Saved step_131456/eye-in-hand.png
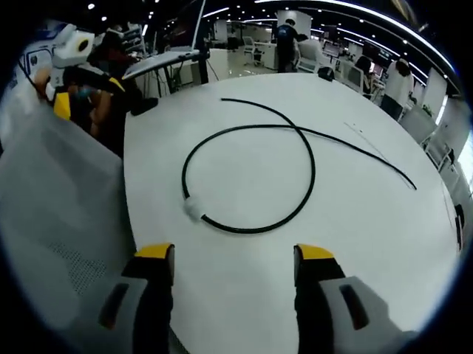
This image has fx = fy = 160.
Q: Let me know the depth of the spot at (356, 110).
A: 0.450 m
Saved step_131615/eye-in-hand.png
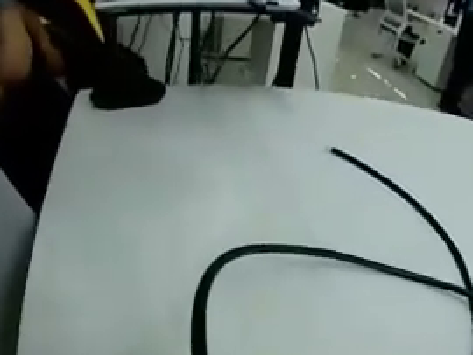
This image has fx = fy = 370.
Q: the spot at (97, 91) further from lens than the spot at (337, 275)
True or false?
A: true
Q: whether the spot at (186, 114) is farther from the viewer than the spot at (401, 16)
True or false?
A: false
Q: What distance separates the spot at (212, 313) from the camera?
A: 0.235 m
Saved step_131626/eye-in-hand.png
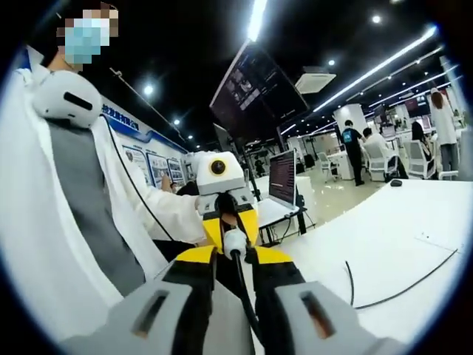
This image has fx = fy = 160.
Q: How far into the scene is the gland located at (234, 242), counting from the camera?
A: 0.116 m
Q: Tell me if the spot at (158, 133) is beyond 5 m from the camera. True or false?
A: false
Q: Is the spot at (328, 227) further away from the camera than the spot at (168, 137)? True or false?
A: false
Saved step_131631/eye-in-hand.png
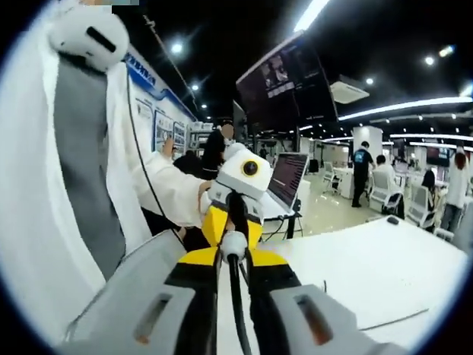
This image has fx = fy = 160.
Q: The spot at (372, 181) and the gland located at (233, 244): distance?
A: 3.049 m
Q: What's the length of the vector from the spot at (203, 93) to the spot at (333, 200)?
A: 4.317 m
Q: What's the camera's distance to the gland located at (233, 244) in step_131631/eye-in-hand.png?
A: 0.116 m
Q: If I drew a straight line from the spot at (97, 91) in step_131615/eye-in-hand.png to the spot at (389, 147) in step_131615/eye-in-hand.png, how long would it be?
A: 0.405 m
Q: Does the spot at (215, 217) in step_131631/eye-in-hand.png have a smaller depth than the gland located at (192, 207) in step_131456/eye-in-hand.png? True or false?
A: true
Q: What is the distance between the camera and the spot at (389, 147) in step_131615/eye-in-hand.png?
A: 0.484 m
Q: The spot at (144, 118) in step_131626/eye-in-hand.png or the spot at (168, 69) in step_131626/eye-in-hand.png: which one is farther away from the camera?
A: the spot at (144, 118) in step_131626/eye-in-hand.png
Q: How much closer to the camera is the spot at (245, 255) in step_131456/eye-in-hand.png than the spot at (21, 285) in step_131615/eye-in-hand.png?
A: 0.073 m
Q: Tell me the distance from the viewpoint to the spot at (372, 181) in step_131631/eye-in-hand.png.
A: 2.029 m
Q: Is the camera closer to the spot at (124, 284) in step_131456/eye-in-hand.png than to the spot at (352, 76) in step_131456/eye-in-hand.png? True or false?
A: true
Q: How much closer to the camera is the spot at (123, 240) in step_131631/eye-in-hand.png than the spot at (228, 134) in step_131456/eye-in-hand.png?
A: 0.112 m
